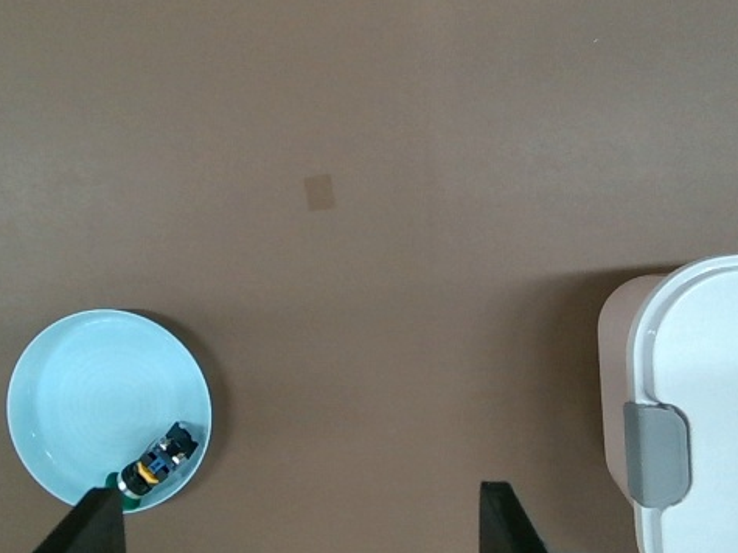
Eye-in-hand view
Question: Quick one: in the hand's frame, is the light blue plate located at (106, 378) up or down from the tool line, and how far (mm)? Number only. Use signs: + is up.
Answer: -70

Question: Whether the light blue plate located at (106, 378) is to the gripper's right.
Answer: No.

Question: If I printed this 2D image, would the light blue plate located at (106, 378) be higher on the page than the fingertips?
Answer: Yes.

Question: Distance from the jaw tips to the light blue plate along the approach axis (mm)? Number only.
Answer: 371

